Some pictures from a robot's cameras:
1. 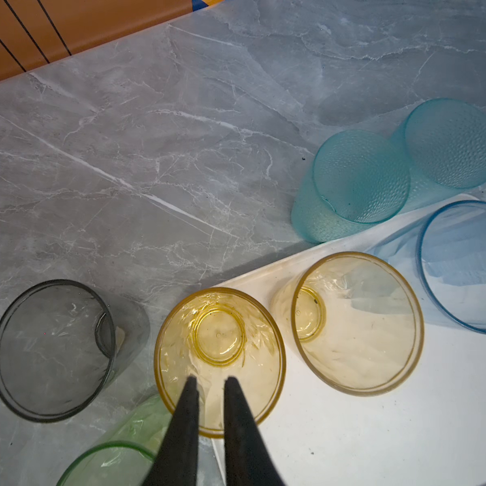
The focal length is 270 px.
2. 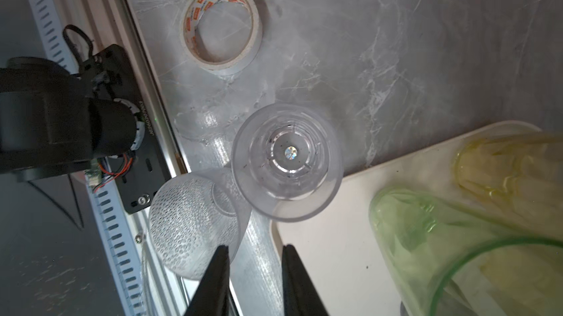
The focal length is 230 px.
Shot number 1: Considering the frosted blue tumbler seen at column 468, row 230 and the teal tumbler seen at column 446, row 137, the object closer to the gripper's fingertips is the frosted blue tumbler.
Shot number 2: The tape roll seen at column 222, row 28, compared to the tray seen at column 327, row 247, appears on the left side in the image.
